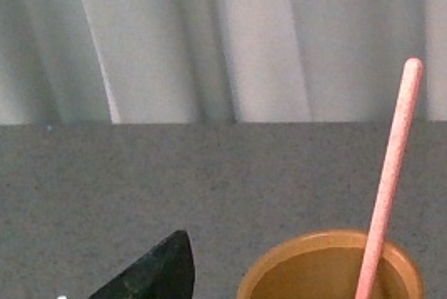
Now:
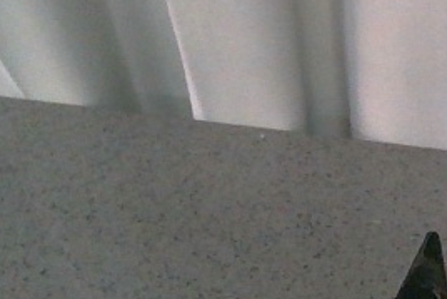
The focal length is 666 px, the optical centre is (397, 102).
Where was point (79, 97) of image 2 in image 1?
[19, 117]
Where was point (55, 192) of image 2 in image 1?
[9, 177]
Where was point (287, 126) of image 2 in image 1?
[186, 118]
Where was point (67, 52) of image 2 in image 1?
[8, 81]
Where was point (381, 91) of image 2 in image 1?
[252, 81]
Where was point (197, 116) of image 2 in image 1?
[115, 120]
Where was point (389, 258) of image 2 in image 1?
[264, 183]
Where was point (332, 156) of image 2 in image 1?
[221, 132]
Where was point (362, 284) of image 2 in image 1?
[246, 199]
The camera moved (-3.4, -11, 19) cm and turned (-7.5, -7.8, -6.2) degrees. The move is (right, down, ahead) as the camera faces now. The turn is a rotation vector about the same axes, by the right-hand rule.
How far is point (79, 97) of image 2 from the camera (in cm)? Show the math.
Match in image 1: (19, 117)
Lens distortion: small
Without the rotation = (19, 117) rotated by (7.5, 7.8, 6.2) degrees = (133, -3)
Disparity in y = -3 − 97 = -100 px
Pixels from centre = -3 − 102 = -105 px
Depth = (focal length × move down − pixels from centre × move ahead) / disparity = (666 × (-11) − (-105) × 19) / (-100) = (-7326 − (-1995)) / (-100) = -5331 / (-100) = 53.3 cm
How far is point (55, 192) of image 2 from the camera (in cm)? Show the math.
Match in image 1: (9, 177)
Lens distortion: small
Without the rotation = (9, 177) rotated by (7.5, 7.8, 6.2) degrees = (122, 53)
Disparity in y = 53 − 192 = -139 px
Pixels from centre = 53 − 102 = -49 px
Depth = (focal length × move down − pixels from centre × move ahead) / disparity = (666 × (-11) − (-49) × 19) / (-139) = (-7326 − (-931)) / (-139) = -6395 / (-139) = 46.0 cm
